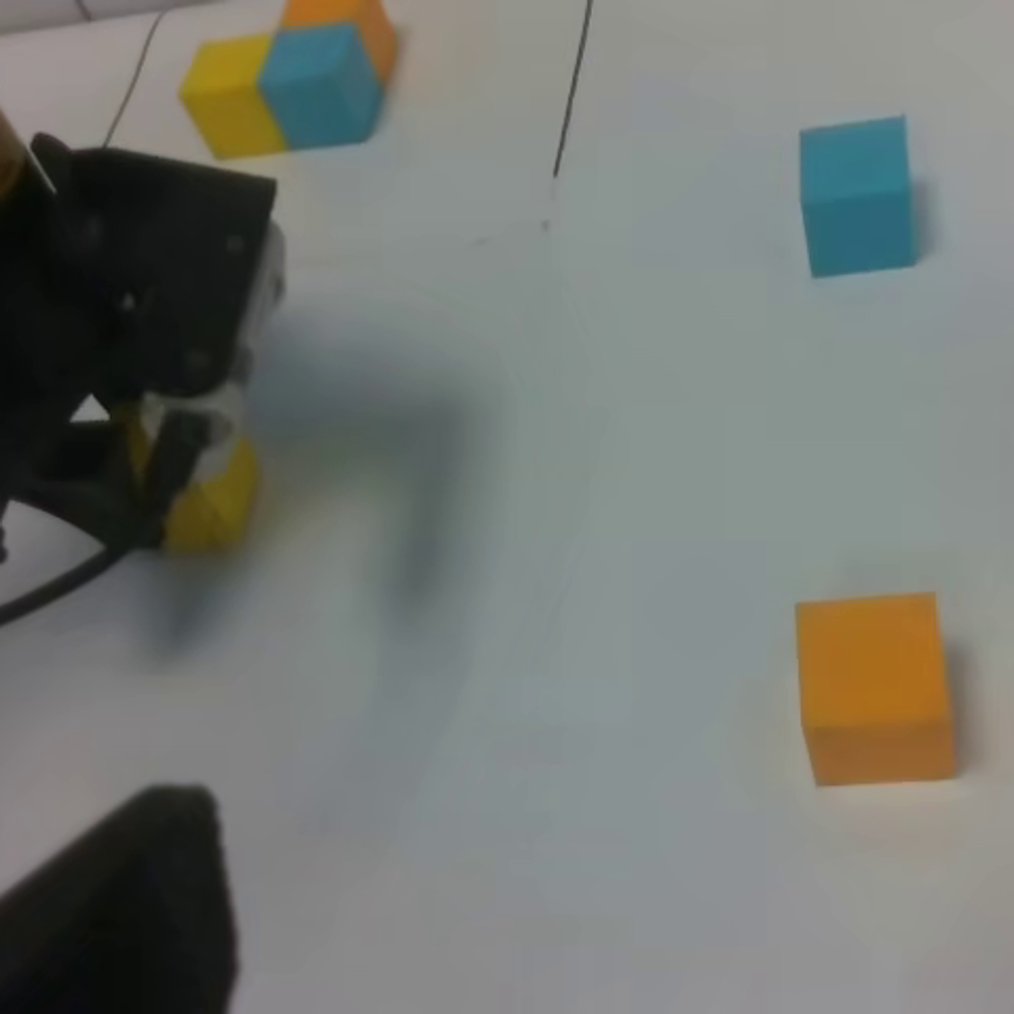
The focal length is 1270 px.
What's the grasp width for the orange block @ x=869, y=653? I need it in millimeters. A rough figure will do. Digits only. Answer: 39
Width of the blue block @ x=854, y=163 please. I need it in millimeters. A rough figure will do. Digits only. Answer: 38
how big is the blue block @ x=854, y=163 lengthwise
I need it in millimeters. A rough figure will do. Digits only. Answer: 55
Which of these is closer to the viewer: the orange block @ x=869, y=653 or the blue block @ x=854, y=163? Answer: orange block
